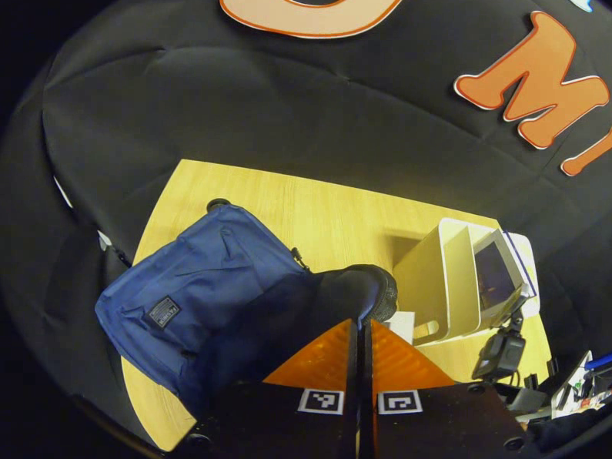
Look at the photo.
Give me the range from the camera to the surface at (340, 113). Answer in a sentence.
It's about 16.2 in away.

Distance of the surface at (555, 165) from the lens? Answer in a sentence.
Its depth is about 15.2 in.

how far away is the surface at (555, 165) from the surface at (216, 313)
Tell me briefly.
33.9 in or so.

Tell me the distance from the camera to the surface at (216, 313). Tell me briefly.
Around 11.9 in.

Depth order question: does the surface at (193, 325) come after the surface at (344, 155) going away from the camera?
No

Estimate the true distance between the surface at (344, 155) and the surface at (316, 40). Tell me briefly.
11.8 in or so.

depth from camera for the surface at (316, 40)
Answer in a sentence.
Its depth is about 10.7 in.

How far into the scene is the surface at (172, 166), counting from the camera? Tell me briefly.
Maybe 21.7 in.

